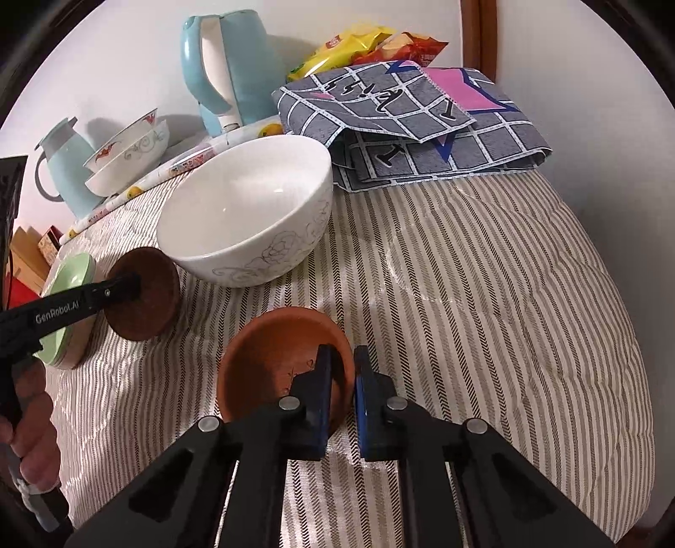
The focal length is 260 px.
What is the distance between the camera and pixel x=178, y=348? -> 15.0cm
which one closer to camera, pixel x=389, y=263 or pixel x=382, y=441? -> pixel x=382, y=441
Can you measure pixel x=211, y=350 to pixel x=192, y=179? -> 13.0cm
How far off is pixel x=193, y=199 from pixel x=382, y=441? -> 19.5cm
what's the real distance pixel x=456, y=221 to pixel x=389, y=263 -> 6.6cm
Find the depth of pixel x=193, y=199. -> 16.5cm
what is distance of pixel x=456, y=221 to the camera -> 17.8cm
